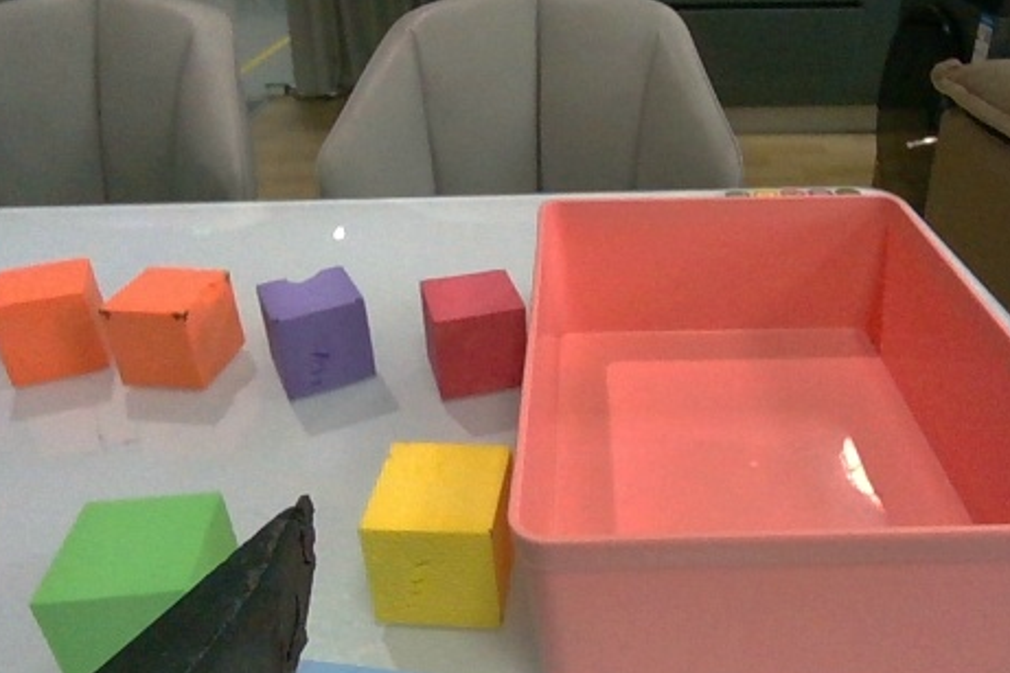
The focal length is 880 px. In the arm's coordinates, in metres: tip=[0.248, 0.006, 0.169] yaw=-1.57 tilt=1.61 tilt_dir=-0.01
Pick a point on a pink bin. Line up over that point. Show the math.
Pink bin: pixel (787, 619)
Going straight down, the gripper lands: below the image
Error right in the image ≈ 0.072 m
Error up in the image ≈ 0.170 m
Image right, in the arm's axes = (cos(yaw), sin(yaw)) = (cos(-1.57), sin(-1.57)) = (0.001, -1.000)
Image up, in the arm's axes = (-sin(yaw), cos(yaw)) = (1.000, 0.001)
Move = error right * image right + error up * image up = 0.072 * (0.001, -1.000) + 0.170 * (1.000, 0.001) = (0.170, -0.072) m
New position = tip + move = (0.248, 0.006) + (0.170, -0.072) = (0.418, -0.066) m
Distance to move = sqrt(0.170^2 + (-0.072)^2) = 0.185 m
Lined up to begin with (within 0.02 m)? 0.185 >= 0.02, so no
